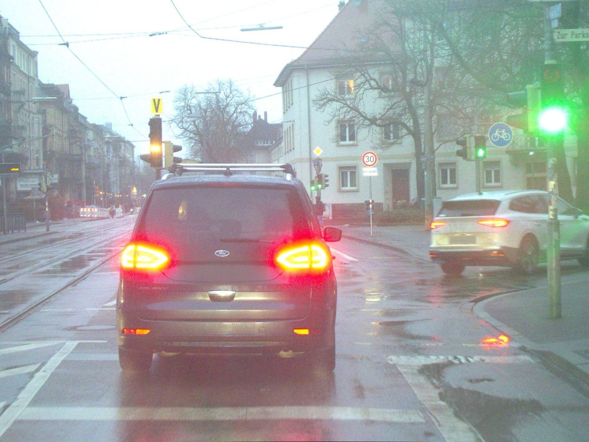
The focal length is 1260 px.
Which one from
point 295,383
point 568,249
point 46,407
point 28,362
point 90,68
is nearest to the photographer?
point 46,407

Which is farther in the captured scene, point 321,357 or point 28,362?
point 28,362

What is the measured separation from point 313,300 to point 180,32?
19.0 meters

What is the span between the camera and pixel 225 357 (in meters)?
9.66

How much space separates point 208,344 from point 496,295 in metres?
6.58

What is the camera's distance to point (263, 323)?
31.8 feet

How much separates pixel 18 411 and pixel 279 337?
199 centimetres

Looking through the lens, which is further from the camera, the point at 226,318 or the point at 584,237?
the point at 584,237

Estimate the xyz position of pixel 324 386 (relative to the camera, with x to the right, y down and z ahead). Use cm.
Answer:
(23, 128, 983)

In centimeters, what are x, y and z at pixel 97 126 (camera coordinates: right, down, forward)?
(-431, -205, 2771)

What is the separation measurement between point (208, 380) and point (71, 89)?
61.3 ft

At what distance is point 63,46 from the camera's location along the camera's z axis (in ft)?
90.5

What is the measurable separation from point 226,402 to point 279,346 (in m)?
0.59

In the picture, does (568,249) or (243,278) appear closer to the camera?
(243,278)

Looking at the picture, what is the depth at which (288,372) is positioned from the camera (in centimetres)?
969

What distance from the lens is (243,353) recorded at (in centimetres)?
961

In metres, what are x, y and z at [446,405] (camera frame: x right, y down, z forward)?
(1.14, 1.38, 9.49)

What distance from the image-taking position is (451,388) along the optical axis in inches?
407

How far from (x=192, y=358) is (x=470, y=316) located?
7.29 metres

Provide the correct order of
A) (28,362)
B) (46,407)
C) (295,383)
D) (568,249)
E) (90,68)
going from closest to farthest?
(46,407) < (295,383) < (28,362) < (568,249) < (90,68)

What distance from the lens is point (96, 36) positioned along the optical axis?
27.5 m

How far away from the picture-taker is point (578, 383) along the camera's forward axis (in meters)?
10.6

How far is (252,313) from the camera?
9669 mm
